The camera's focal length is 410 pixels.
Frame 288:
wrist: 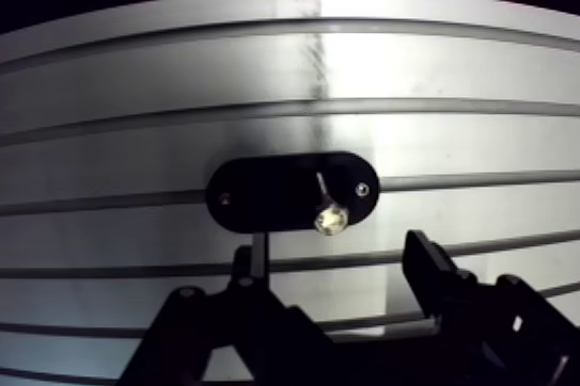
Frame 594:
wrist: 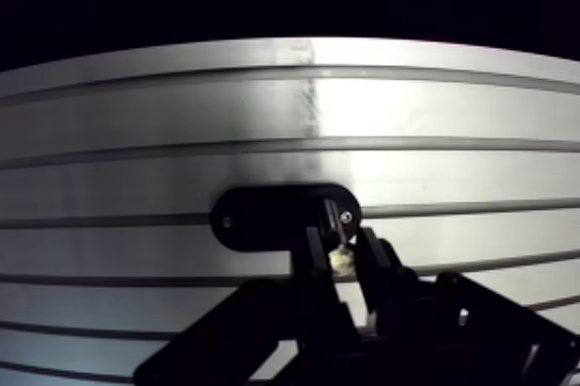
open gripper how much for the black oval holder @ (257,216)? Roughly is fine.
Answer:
Around 5 cm across.
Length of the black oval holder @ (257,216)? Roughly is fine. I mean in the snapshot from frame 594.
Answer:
My estimate is 10 cm.
